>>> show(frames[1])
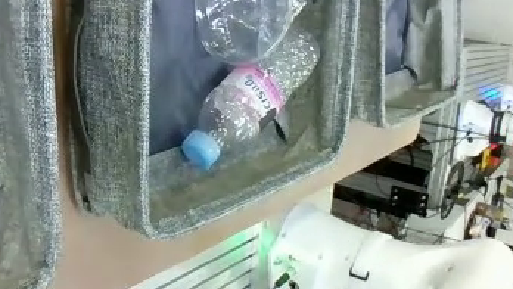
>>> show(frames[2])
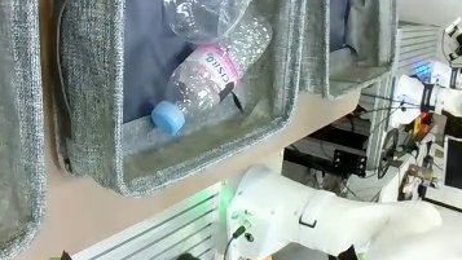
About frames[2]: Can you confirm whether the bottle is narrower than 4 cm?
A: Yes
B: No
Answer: B
